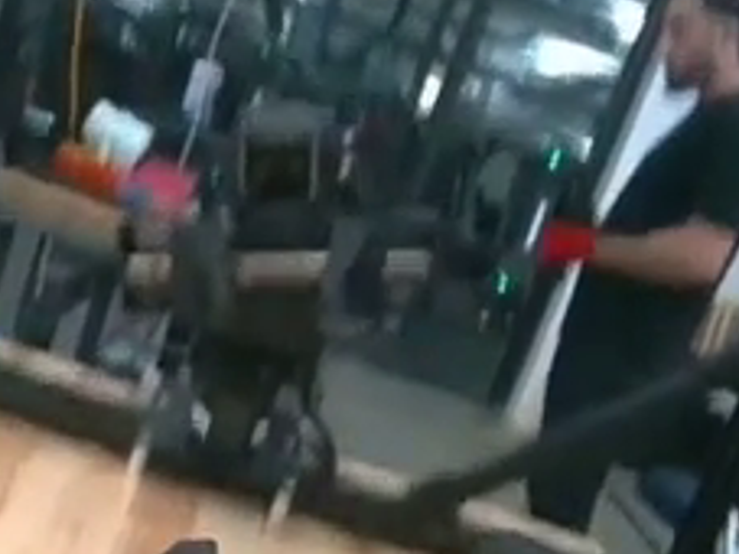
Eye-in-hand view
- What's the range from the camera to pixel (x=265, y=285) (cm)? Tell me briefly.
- From where the picture was taken, pixel (x=265, y=285) is about 61.3 cm away.
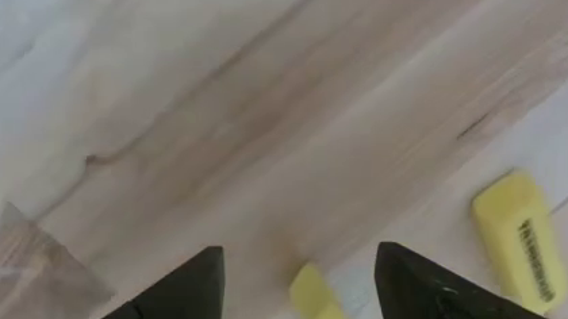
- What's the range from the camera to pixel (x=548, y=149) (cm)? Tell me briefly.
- From where the picture was taken, pixel (x=548, y=149) is about 16.1 cm away.
